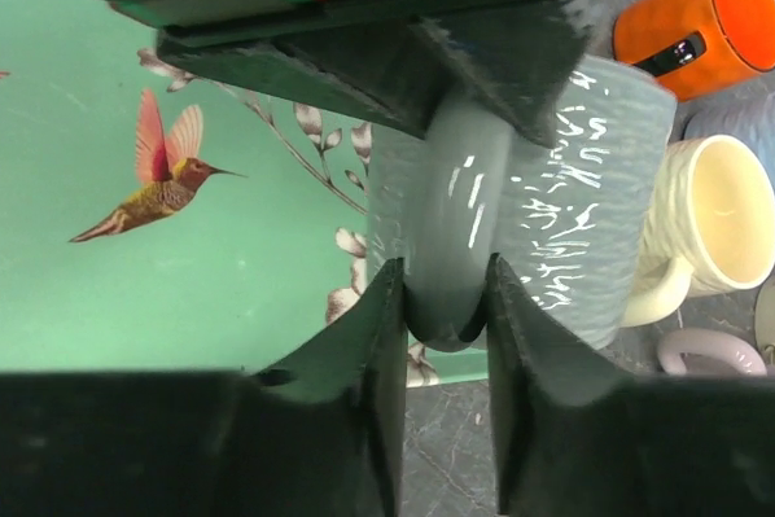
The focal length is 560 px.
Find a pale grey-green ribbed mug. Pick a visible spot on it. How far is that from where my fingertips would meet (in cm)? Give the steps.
Where the fingertips would meet: pixel (448, 271), depth ≈ 15.0 cm
Pale grey-green ribbed mug: pixel (478, 193), depth ≈ 11.7 cm
Ahead = object depth − fingertip depth = 11.7 − 15.0 = -3.3 cm
Right of the fingertips ≈ 0.7 cm
Down from the fingertips ≈ -2.0 cm
Straight-line distance = √(ahead² + right² + down²) = √((-3.3)² + 0.7² + (-2.0)²) = 3.9 cm
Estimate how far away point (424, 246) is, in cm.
11.9
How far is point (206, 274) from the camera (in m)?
0.235
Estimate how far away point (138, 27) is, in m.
0.236
